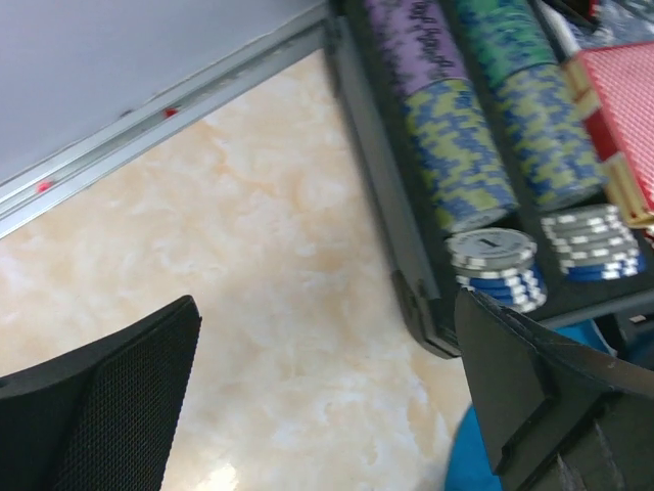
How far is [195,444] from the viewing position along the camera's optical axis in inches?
8.26

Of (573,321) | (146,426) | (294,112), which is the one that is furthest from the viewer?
(294,112)

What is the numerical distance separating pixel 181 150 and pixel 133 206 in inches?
1.65

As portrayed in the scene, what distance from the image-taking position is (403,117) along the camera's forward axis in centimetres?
21.6

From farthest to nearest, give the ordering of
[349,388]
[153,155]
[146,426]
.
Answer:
[153,155], [349,388], [146,426]

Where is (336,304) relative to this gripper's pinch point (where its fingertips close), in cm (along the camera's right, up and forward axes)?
(0.3, -1.2, 9.0)

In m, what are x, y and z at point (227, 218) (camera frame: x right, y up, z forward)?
(-0.055, 0.015, 0.246)

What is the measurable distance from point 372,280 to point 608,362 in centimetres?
16.2

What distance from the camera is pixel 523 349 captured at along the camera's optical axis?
0.10 metres

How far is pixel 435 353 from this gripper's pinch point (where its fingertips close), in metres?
0.09

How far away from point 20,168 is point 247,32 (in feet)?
0.53

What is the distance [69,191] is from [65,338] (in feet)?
0.26

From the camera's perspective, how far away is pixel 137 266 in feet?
0.76

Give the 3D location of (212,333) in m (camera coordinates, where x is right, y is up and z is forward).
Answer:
(-0.059, -0.045, 0.226)

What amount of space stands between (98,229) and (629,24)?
0.32 m

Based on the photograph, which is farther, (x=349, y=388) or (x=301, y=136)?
(x=301, y=136)

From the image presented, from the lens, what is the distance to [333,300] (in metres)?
0.24

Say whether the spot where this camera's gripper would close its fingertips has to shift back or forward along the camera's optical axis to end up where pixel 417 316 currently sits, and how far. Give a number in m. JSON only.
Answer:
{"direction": "forward", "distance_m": 0.059}

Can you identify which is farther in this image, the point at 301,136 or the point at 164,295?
the point at 301,136

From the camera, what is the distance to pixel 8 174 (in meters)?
0.25

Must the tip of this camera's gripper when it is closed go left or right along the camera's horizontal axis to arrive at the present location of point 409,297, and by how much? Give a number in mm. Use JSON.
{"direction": "right", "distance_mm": 39}

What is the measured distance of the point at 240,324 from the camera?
0.753 ft

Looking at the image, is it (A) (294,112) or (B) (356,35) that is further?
(A) (294,112)

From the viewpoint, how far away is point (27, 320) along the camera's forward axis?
0.712 feet

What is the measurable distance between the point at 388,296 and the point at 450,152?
8.5 cm

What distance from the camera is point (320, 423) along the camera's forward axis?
8.65 inches

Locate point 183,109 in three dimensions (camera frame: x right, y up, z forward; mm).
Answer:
(-86, 81, 266)
